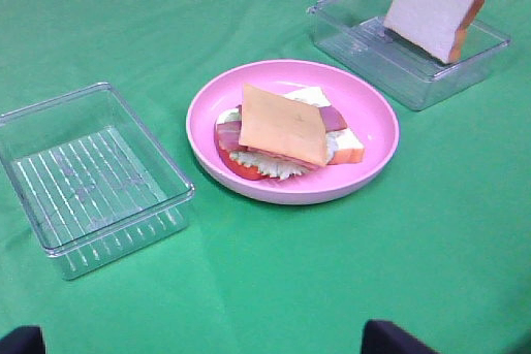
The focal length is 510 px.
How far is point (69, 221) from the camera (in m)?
0.473
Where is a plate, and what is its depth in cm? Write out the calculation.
Position in the image: (369, 114)
Edge pixels: (187, 131), (398, 131)
Apparent size = 398 − 187 = 211 px
Physical size ≈ 20.7 cm
Depth = focal length × physical size / apparent size = 510 × 20.7 / 211 = 50.0 cm
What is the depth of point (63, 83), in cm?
62.0
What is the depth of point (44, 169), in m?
0.521
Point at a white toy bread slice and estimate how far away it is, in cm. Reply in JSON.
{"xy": [435, 25], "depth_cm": 60.5}
